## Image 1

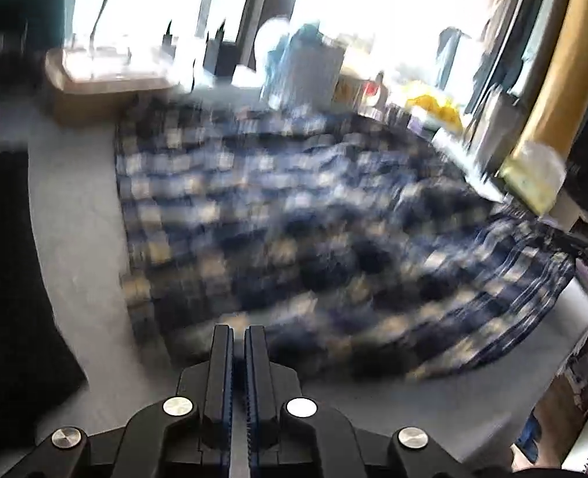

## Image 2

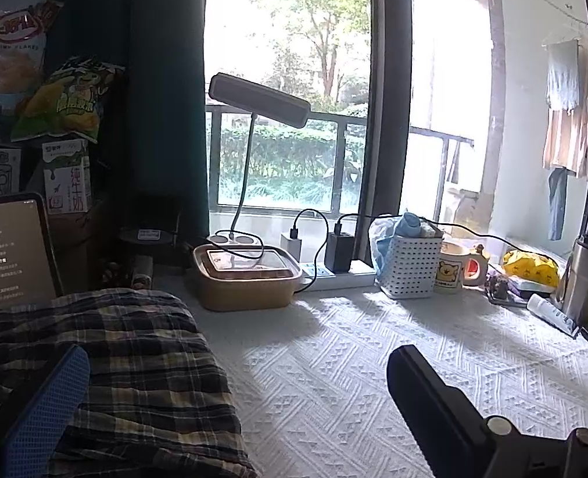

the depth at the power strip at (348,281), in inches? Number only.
25.5
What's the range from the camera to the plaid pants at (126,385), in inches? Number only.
10.0
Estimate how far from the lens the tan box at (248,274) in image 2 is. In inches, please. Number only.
20.4
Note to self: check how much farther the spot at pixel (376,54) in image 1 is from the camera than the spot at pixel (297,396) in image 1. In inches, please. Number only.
82.2
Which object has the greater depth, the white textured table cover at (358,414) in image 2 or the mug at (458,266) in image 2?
mug
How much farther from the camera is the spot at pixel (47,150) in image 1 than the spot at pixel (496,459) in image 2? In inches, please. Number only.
9.1
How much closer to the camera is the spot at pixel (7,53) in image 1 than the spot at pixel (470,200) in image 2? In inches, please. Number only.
76.0
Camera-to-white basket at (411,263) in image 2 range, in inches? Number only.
23.8
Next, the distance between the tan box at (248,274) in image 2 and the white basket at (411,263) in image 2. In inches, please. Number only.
11.3
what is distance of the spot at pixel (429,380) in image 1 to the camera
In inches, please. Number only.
9.1
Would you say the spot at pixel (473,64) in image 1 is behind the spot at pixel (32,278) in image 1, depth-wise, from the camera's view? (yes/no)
Yes.
